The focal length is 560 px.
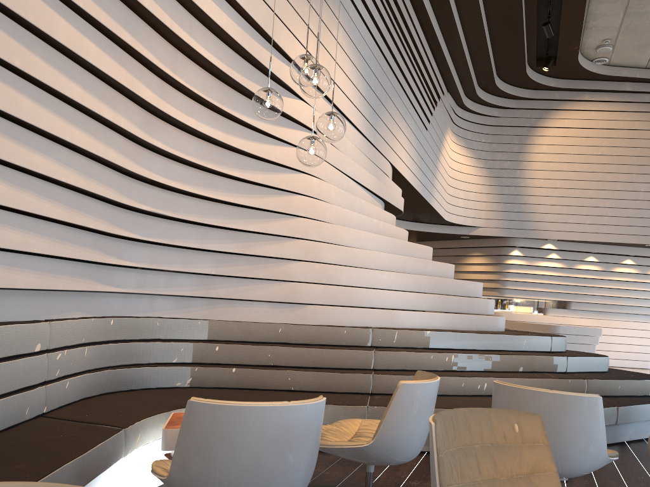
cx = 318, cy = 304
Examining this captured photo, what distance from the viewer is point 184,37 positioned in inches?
123

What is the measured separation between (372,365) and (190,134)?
2361mm

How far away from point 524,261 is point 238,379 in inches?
376

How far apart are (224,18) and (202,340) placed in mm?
2298

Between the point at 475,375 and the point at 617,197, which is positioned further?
the point at 617,197

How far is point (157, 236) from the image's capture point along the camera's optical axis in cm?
384

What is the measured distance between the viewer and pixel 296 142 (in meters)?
4.48

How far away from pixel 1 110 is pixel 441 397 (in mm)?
3738

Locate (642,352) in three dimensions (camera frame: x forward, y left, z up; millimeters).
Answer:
(13050, -7545, -1141)

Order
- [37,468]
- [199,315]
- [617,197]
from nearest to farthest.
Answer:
1. [37,468]
2. [199,315]
3. [617,197]

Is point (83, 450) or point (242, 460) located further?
point (83, 450)

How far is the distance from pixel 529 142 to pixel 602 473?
9.29 m

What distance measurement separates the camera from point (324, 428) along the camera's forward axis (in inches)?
130

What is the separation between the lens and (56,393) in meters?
3.25

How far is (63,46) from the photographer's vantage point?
8.09 ft

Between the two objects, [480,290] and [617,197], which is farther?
[617,197]

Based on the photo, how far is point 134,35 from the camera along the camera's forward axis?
9.31 feet

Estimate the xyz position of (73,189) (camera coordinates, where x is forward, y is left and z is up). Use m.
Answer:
(2.99, 1.31, 0.61)

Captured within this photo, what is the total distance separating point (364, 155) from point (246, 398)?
312 centimetres

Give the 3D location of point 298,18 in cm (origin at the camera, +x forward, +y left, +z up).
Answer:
(416, 15, 213)

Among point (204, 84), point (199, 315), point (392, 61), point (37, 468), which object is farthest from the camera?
point (392, 61)

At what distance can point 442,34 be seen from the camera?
28.9 ft

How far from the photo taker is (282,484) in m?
2.06
